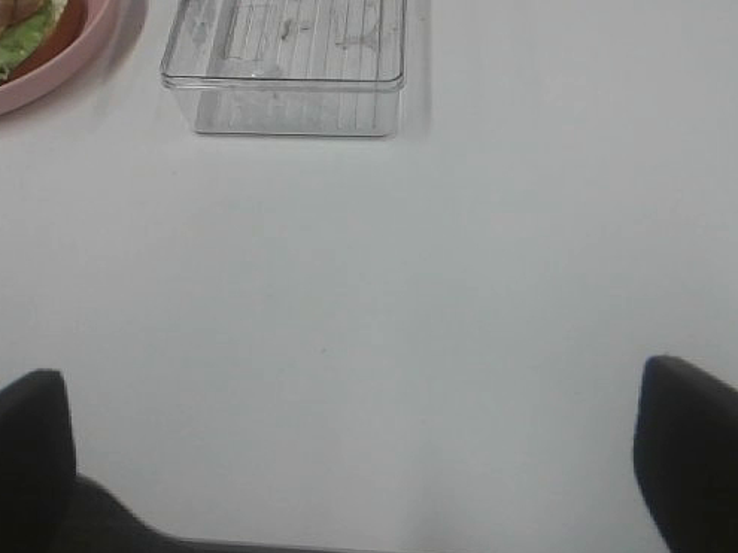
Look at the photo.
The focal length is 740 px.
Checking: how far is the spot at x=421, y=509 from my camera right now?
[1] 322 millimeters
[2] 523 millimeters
1
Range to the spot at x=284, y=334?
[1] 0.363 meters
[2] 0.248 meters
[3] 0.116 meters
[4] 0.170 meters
1
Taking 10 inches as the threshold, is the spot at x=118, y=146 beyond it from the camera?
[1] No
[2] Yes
2
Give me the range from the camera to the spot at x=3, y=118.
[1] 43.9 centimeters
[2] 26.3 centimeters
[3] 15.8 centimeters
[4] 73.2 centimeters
1
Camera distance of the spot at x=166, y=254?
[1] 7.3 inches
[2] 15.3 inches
2
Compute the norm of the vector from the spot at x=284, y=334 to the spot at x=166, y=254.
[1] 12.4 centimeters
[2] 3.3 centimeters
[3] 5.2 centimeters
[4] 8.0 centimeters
4
